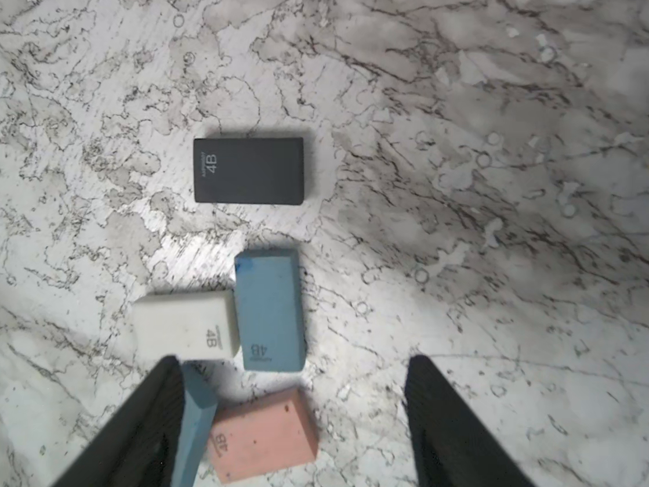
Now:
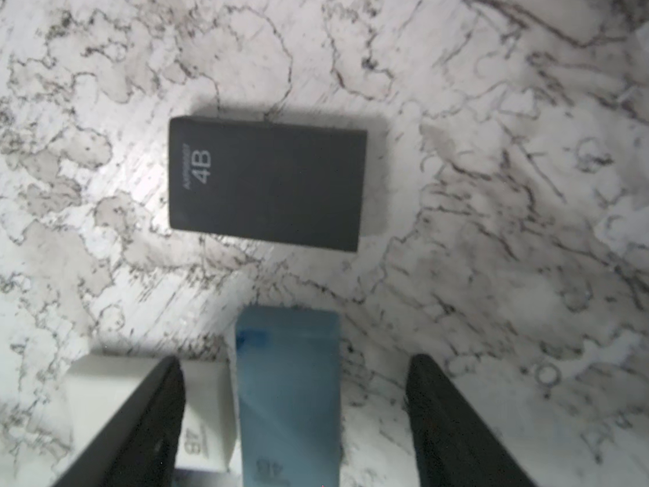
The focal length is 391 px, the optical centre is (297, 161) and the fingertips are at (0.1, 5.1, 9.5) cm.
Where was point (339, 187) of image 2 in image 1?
[287, 168]
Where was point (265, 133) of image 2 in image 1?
[246, 142]
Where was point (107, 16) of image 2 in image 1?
[157, 87]
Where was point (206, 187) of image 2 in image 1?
[214, 175]
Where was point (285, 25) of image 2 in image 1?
[254, 84]
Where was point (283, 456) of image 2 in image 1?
[266, 342]
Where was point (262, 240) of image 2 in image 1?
[248, 204]
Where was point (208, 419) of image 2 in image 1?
[221, 325]
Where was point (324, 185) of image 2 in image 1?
[279, 168]
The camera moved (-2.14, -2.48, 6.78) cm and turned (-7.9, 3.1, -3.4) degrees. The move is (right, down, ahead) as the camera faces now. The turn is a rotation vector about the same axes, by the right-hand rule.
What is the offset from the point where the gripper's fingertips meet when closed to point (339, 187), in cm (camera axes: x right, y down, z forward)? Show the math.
Match in image 1: (287, 168)
Lens distortion: small
Corrected for the turn = (287, 168) rotated by (7.9, -3.1, 3.4) degrees = (267, 113)
Parallax in y = 113 - 187 = -74 px
Pixels from centre = 113 - 161 = -48 px
Depth = (focal length × move down - pixels from centre × move ahead) / parallax = (391 × (-2.48) - (-48) × 6.78) / (-74) = (-969.68 - (-325.44)) / (-74) = -644.24 / (-74) = 8.7 cm
Right of the camera = (x - centre x) × depth / focal length = (339 - 297) × 8.7 / 391 = 0.9 cm
Down from the camera = (y - centre y) × depth / focal length = (187 - 161) × 8.7 / 391 = 0.6 cm
Offset = (right, down, depth) - fingertips = (0.9, 0.6, 8.7) - (0.1, 5.1, 9.5) = (0.8, -4.5, -0.8) cm
If I closed now, would that point be between the fingertips? no
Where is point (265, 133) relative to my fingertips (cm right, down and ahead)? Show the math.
Match in image 1: (246, 142)
Lens distortion: small
Corrected for the turn = (246, 142) rotated by (7.9, -3.1, 3.4) degrees = (226, 83)
Parallax in y = 83 - 133 = -50 px
Pixels from centre = 83 - 161 = -78 px
Depth = (focal length × move down - pixels from centre × move ahead) / parallax = (391 × (-2.48) - (-78) × 6.78) / (-50) = (-969.68 - (-528.84)) / (-50) = -440.84 / (-50) = 8.8 cm
Right of the camera = (x - centre x) × depth / focal length = (265 - 297) × 8.8 / 391 = -0.7 cm
Down from the camera = (y - centre y) × depth / focal length = (133 - 161) × 8.8 / 391 = -0.6 cm
Offset = (right, down, depth) - fingertips = (-0.7, -0.6, 8.8) - (0.1, 5.1, 9.5) = (-0.8, -5.7, -0.7) cm
If I closed now, would that point be between the fingertips? no
